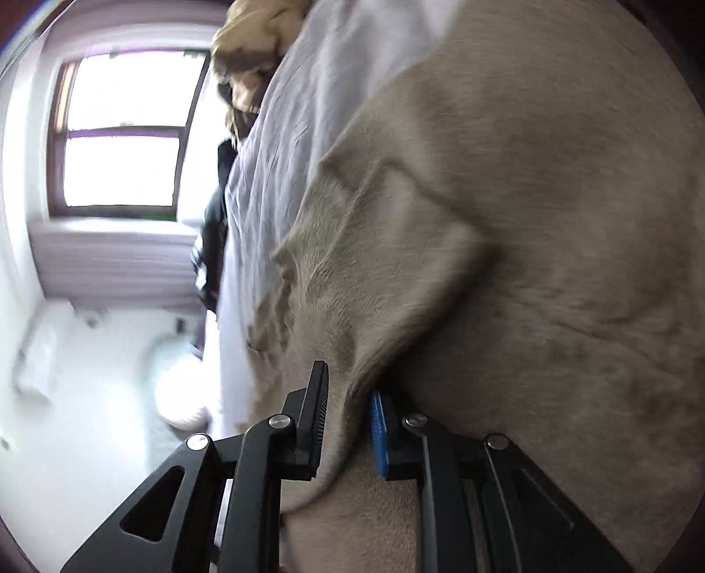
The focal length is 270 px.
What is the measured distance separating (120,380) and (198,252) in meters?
1.394

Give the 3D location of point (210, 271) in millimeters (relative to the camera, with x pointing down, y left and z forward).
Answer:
(-90, 417, 762)

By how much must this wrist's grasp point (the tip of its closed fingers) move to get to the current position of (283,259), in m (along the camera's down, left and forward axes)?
(-0.073, 0.055, 0.103)

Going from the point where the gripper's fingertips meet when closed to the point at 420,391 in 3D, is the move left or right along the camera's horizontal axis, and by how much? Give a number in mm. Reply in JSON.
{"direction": "right", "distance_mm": 28}

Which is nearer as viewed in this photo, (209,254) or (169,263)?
(209,254)

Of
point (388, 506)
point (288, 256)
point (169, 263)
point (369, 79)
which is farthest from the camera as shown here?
point (169, 263)

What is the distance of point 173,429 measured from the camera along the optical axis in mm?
1180

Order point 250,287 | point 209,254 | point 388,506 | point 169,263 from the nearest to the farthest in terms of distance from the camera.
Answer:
point 388,506 < point 250,287 < point 209,254 < point 169,263

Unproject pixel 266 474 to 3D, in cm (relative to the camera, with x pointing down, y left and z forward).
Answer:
(4.3, 2.0, 5.5)

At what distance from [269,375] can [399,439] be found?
0.228 m

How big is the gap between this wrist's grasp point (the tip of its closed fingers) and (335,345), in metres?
0.020

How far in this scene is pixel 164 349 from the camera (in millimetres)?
1587

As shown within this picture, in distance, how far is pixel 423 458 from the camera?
0.063 metres

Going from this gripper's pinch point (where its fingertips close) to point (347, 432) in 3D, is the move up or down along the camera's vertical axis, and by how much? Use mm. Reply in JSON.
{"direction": "down", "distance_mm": 30}

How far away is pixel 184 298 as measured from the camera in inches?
81.70

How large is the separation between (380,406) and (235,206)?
0.679 m

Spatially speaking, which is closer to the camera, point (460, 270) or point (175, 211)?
point (460, 270)

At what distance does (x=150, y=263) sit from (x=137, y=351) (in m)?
0.707

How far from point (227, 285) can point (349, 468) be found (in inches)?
23.63

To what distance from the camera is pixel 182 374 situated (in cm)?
135.4

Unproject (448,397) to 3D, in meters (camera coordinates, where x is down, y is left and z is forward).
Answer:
(0.035, -0.038, 0.089)

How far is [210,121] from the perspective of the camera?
4.265 ft

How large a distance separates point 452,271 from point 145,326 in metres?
2.491

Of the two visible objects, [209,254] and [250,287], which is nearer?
[250,287]

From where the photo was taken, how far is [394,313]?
0.333ft

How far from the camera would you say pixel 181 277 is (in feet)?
6.210

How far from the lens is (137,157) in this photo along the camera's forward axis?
1.315 metres
